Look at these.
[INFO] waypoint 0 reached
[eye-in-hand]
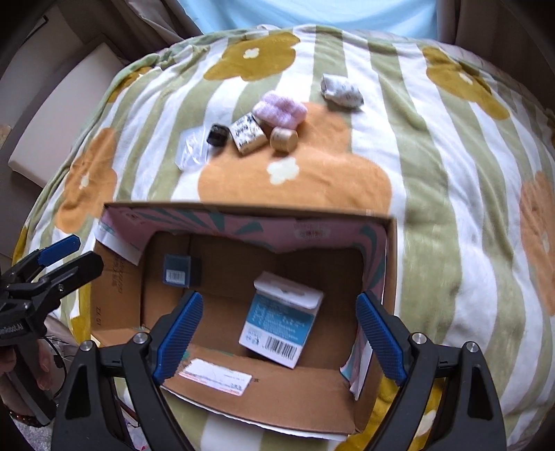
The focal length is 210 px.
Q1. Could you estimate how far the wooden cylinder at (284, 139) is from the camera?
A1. 265 mm

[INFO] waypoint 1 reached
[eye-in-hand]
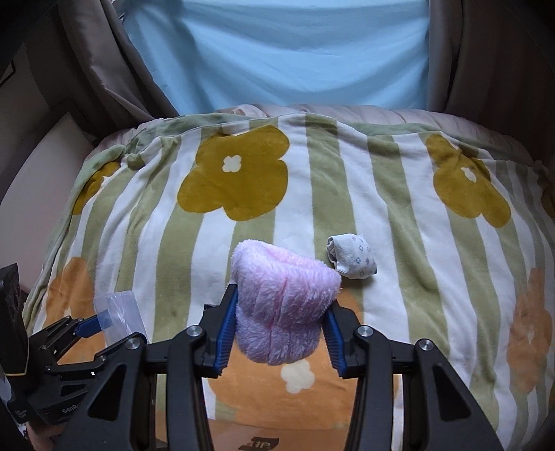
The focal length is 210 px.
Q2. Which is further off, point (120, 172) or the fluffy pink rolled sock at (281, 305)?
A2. point (120, 172)

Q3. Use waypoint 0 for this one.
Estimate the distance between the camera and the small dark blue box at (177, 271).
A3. 223 mm

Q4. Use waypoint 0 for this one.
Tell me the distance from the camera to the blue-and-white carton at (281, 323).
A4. 191 mm

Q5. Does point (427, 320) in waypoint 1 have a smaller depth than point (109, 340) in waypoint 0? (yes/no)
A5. no

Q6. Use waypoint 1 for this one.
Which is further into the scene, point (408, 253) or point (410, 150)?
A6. point (410, 150)

